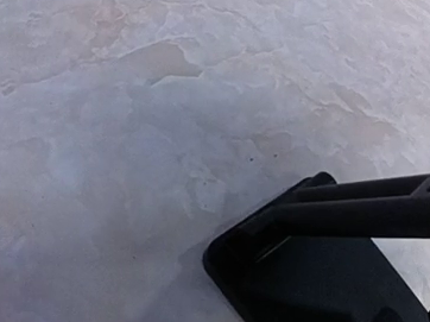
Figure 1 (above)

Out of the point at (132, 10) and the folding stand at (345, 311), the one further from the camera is the point at (132, 10).
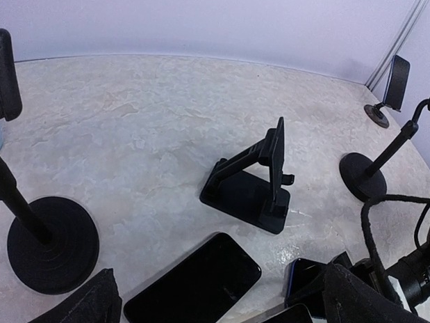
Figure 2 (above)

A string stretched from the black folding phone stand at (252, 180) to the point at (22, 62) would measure 548 millimeters.
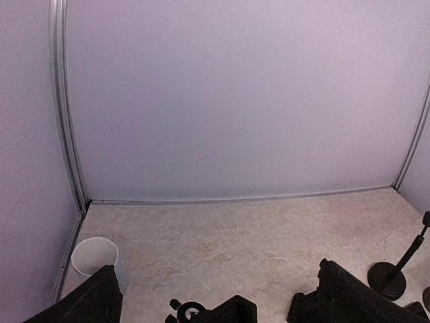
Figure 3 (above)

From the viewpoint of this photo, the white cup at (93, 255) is 359 millimeters away.
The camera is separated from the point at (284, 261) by 486 millimeters.
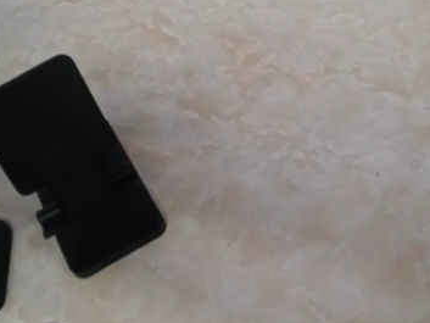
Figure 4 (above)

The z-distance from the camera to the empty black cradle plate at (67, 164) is 376 millimeters.
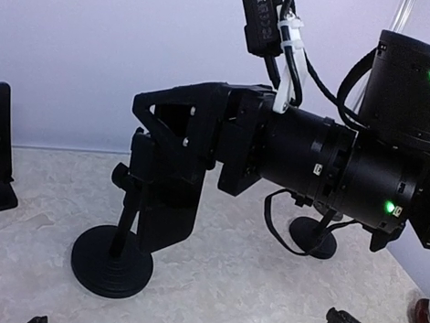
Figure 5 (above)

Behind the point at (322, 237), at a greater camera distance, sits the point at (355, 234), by 106 millimeters.
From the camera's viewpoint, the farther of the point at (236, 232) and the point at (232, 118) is the point at (236, 232).
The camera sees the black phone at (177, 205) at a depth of 295 millimeters.
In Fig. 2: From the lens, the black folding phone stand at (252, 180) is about 339 millimeters away.
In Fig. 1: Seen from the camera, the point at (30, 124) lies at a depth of 179 millimeters.
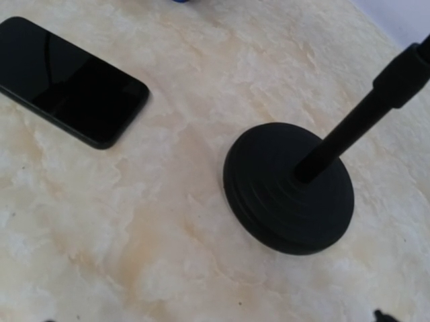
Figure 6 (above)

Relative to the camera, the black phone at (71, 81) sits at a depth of 251 millimeters.
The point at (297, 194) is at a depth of 245 millimeters.
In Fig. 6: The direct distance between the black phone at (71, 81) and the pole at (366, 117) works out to 212 millimeters.
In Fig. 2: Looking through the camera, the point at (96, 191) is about 276 millimeters away.
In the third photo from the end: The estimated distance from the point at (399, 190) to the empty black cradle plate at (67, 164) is 211 millimeters.
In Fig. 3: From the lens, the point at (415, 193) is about 735 millimeters away.
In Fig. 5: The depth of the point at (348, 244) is 686 millimeters.
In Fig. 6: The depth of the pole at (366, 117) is 187 millimeters.
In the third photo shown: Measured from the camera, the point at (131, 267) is 436 millimeters away.
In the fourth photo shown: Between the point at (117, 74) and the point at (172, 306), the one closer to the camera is the point at (172, 306).
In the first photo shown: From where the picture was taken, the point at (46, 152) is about 174 millimeters away.
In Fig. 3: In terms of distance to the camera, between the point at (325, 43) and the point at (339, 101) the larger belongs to the point at (339, 101).
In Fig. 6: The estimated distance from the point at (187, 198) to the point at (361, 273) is 151 millimeters.
